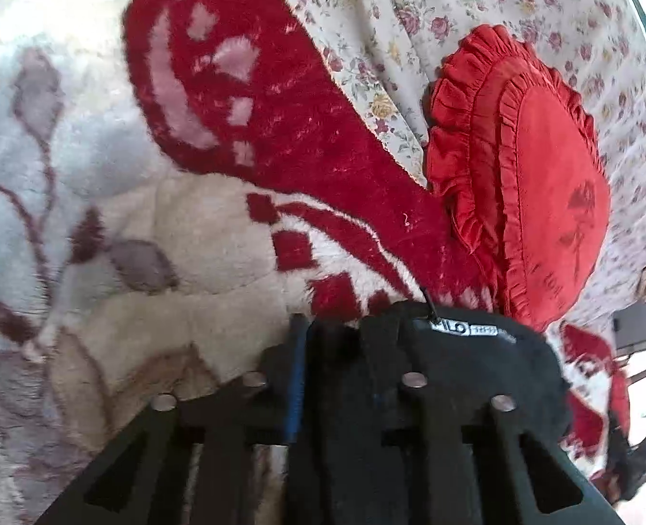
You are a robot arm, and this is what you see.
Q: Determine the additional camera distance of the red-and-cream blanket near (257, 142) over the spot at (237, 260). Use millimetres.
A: 24 millimetres, approximately.
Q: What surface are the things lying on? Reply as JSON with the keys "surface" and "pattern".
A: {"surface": "soft blanket and printed cloth", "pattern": "floral"}
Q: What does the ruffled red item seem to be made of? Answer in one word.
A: Fabric
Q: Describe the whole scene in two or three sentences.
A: A fuzzy blanket in red, cream and muted grey-brown tones is spread out beside a pale floral fabric. A red cushion with ruffled edges lies on the fabric, and a black fabric item with a white printed label sits near the middle. The black jaws of a gripper reach in from the bottom of the view.
